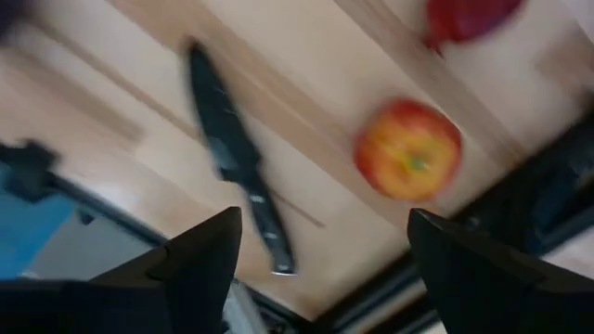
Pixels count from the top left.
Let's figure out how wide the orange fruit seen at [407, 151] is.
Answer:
I'd put it at 56 millimeters.
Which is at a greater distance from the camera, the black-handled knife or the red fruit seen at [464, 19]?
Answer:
Looks like the black-handled knife.
